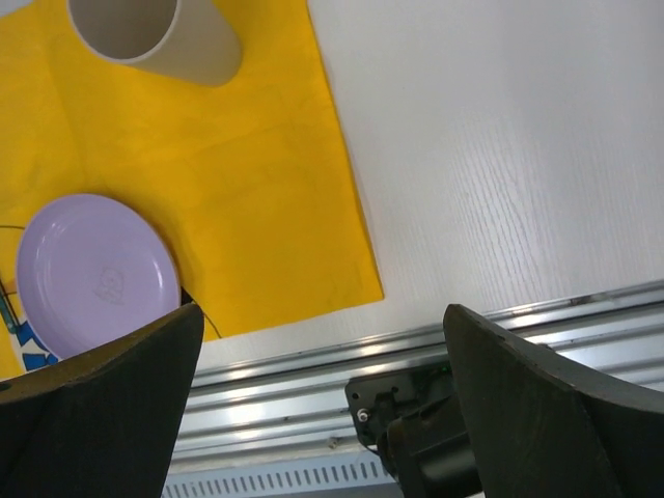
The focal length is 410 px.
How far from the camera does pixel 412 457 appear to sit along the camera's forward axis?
0.869 feet

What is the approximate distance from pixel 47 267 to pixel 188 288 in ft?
0.553

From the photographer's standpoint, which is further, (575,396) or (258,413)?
(258,413)

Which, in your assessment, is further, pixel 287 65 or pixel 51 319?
pixel 51 319

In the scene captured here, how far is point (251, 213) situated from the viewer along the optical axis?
0.404m

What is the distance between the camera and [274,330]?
16.62 inches

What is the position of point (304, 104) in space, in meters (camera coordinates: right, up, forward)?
(-0.025, 0.138, 0.376)

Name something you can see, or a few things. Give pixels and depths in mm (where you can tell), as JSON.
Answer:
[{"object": "silver rail", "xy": [540, 319], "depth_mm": 372}, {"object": "cup", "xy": [156, 36]}]

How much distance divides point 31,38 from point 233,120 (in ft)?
0.797

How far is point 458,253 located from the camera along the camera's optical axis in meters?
0.374

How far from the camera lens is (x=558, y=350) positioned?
1.211 ft

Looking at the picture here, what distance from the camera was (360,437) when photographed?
1.350ft

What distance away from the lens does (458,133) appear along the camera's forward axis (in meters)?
0.357

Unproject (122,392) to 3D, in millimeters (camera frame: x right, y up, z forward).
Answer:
(-47, -32, 91)

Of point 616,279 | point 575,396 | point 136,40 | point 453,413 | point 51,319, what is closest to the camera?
point 575,396

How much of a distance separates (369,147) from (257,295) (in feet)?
0.602

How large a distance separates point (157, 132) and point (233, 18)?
0.134 m

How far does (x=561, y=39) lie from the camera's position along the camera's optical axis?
33.1cm
